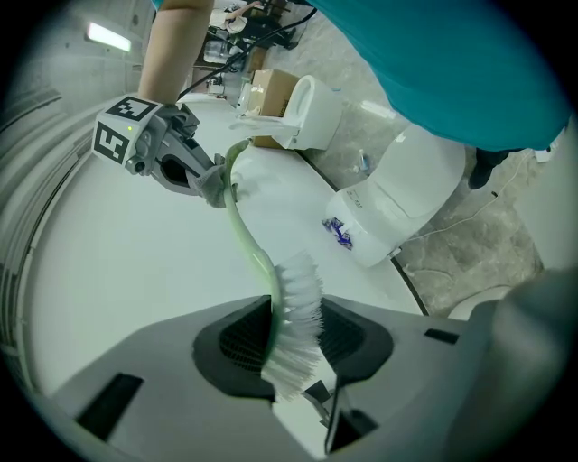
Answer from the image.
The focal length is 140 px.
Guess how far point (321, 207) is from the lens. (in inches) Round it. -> 41 in
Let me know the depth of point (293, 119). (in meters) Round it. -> 1.06 m
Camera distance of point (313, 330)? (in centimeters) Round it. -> 10 cm
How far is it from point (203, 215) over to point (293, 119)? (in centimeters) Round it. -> 113 cm
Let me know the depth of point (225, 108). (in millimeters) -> 2116 mm
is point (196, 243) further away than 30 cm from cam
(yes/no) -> yes
